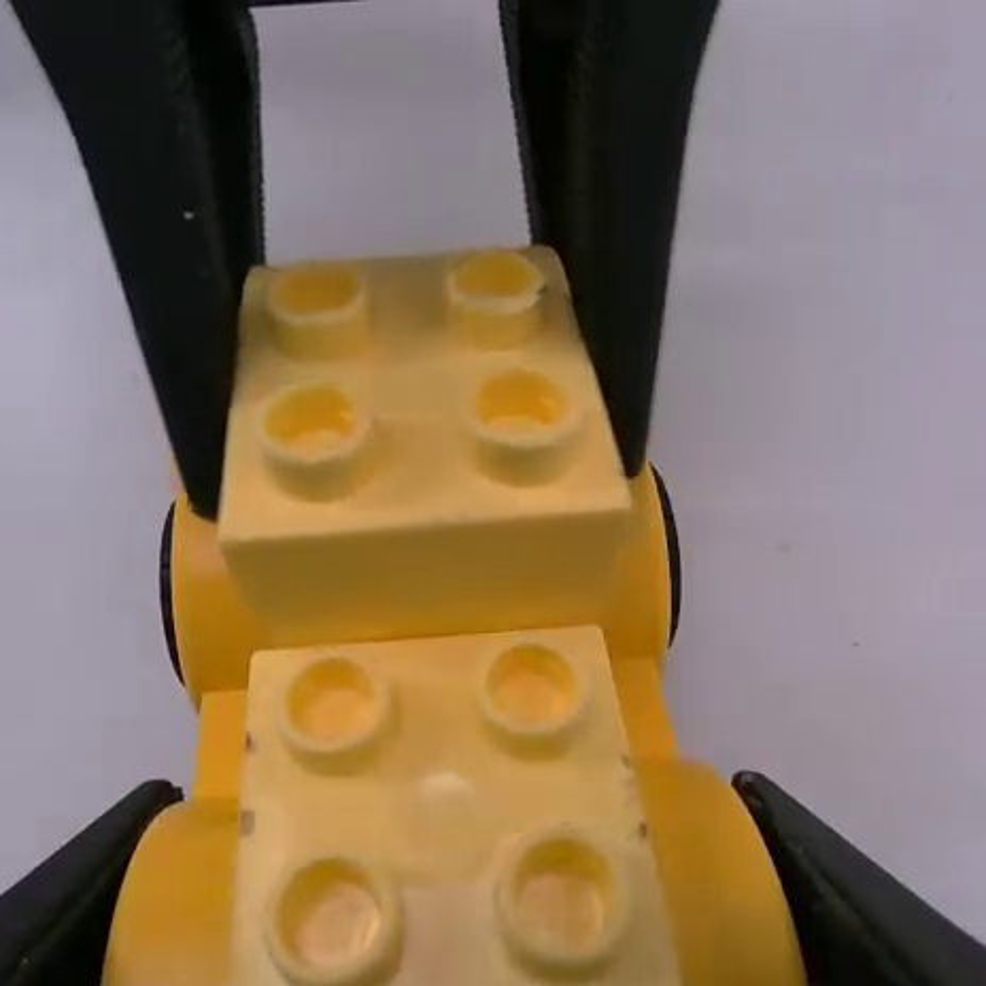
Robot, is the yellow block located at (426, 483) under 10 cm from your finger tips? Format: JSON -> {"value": true}
